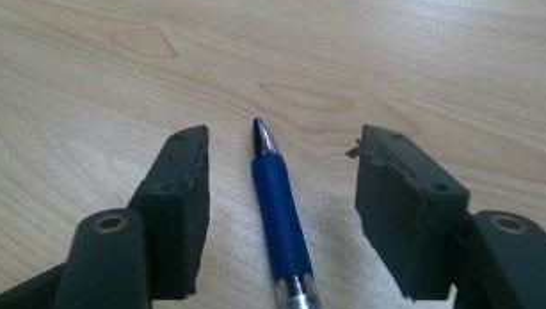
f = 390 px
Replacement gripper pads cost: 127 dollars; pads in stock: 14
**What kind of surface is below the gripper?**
It is a flat, light-coloured surface with a wood grain look.

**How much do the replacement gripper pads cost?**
The replacement gripper pads cost 127 dollars.

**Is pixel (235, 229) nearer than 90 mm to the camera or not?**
No

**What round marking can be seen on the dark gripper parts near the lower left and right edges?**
Each has a brownish ring around a dark round centre.

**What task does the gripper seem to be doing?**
Getting ready to grasp a pen

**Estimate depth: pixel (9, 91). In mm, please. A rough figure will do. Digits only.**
147

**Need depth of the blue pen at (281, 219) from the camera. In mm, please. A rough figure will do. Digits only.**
119

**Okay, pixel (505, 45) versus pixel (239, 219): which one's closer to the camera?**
pixel (239, 219)

